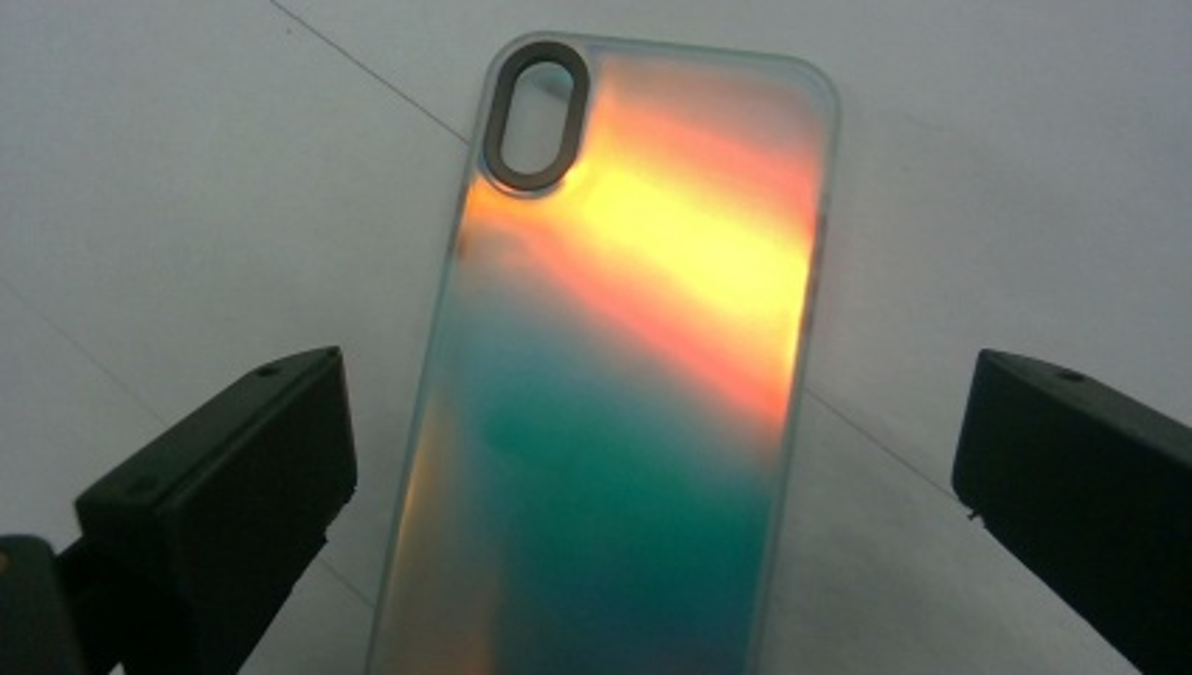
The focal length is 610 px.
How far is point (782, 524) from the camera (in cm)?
12.4
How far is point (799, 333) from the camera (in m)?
0.125
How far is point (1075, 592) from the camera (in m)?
0.069
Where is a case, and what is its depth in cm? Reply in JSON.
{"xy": [633, 423], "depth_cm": 12.5}
